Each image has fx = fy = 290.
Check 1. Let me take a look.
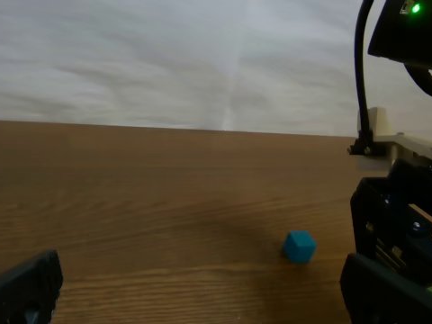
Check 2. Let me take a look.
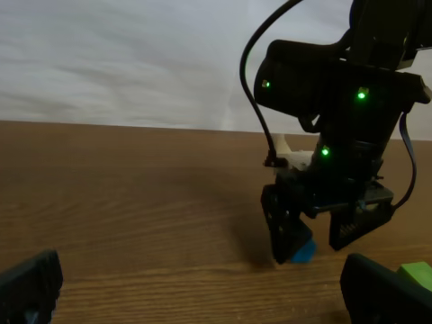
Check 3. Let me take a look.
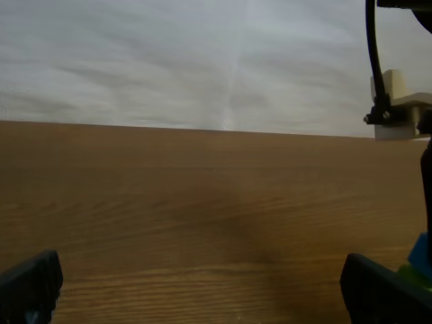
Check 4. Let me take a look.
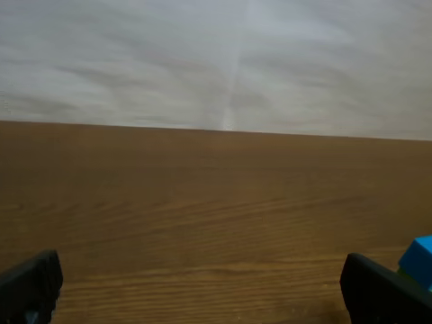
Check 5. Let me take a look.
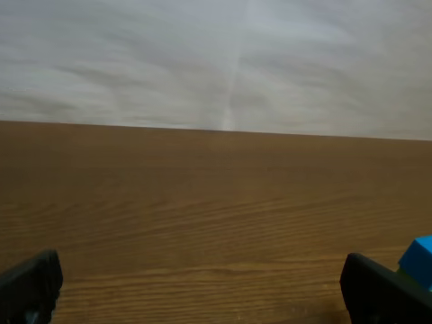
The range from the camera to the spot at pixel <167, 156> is 21.0 inches.
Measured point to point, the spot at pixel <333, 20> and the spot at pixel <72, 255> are 25.9 inches apart.
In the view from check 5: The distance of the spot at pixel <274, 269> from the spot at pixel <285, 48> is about 18.8 inches.
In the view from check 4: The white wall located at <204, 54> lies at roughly 23.3 inches from the camera.
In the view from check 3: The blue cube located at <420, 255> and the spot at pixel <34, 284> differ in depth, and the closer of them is the spot at pixel <34, 284>.
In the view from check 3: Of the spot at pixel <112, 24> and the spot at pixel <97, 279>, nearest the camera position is the spot at pixel <97, 279>.
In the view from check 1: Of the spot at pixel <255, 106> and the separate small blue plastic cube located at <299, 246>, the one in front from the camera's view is the separate small blue plastic cube located at <299, 246>.
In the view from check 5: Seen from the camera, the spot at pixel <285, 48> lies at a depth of 25.0 inches.
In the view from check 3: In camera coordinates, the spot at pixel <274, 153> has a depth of 24.9 inches.
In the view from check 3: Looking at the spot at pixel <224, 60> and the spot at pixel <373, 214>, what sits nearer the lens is the spot at pixel <373, 214>.
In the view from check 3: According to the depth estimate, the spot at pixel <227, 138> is 26.0 inches from the camera.
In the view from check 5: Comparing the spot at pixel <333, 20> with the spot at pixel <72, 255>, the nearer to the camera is the spot at pixel <72, 255>.
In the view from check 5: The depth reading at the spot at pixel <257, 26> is 23.4 inches.
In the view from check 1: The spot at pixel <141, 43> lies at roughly 21.6 inches from the camera.
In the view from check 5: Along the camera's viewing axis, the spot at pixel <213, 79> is 24.6 inches out.
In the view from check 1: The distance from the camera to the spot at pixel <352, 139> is 31.8 inches.
